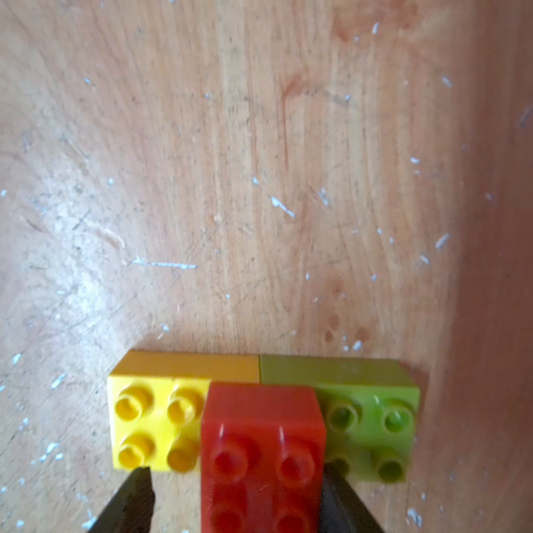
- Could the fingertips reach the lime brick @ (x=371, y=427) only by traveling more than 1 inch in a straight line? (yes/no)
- Yes
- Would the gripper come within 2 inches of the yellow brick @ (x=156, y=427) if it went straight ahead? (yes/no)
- Yes
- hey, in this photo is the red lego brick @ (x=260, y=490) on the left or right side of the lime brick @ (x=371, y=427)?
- Left
